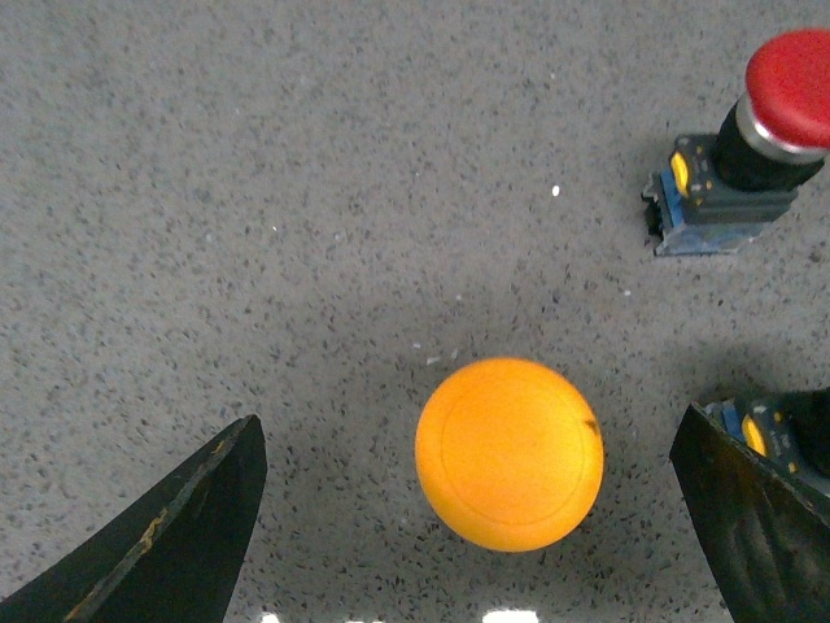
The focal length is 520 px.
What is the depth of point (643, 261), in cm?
19.8
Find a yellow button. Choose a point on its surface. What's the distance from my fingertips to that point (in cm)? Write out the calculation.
Where the fingertips would meet: at (467, 413), depth ≈ 10.2 cm
Yellow button: at (509, 440), depth ≈ 10.1 cm
Ahead = object depth - fingertip depth = 10.1 - 10.2 = -0.1 cm
Right of the fingertips ≈ 0.8 cm
Down from the fingertips ≈ 0.5 cm
Total distance = √(ahead² + right² + down²) = √((-0.1)² + 0.8² + 0.5²) = 0.9 cm
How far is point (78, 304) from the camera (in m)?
0.194
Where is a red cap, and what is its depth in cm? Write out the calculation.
Location: (787, 72)
Opposite edges: (787, 33), (787, 142)
Size in the image = 142 - 33 = 109 px
Real size ≈ 3.0 cm
Depth = focal length · real size / size in the image = 520 · 3.0 / 109 = 14.3 cm
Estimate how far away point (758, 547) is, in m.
0.078
